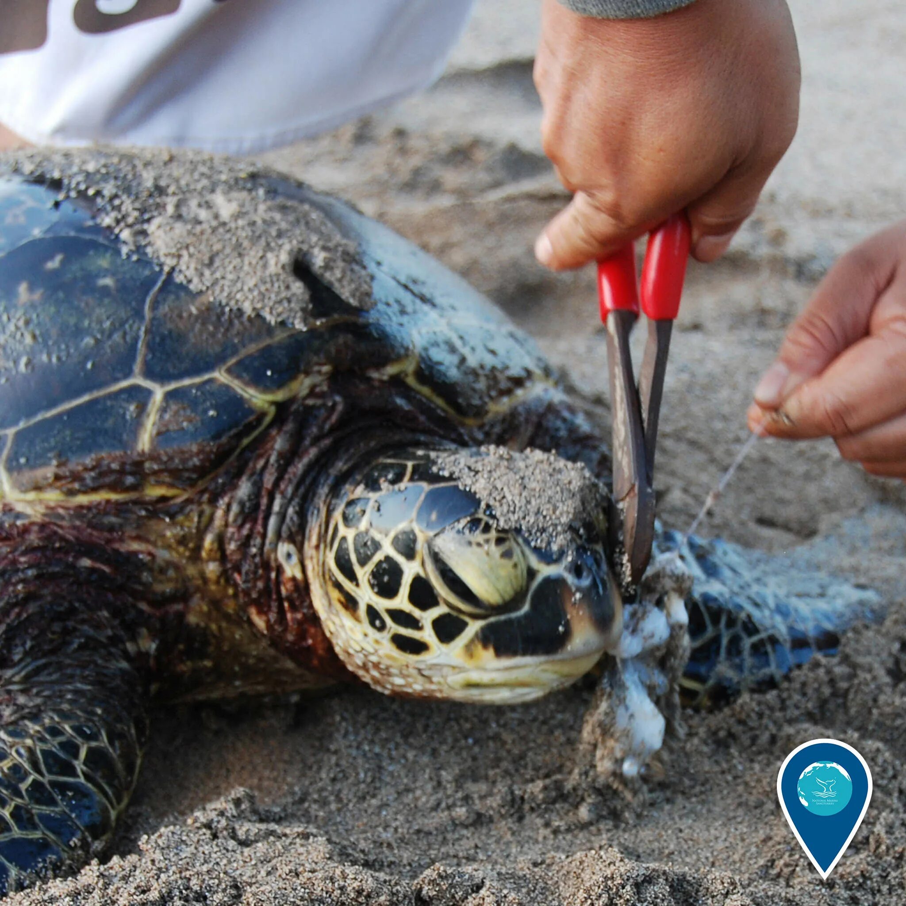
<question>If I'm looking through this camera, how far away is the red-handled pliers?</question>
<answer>That's 0.629 meters.</answer>
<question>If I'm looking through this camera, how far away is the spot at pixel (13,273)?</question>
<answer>That's 0.691 meters.</answer>
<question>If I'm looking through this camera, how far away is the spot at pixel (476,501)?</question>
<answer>That's 0.606 meters.</answer>
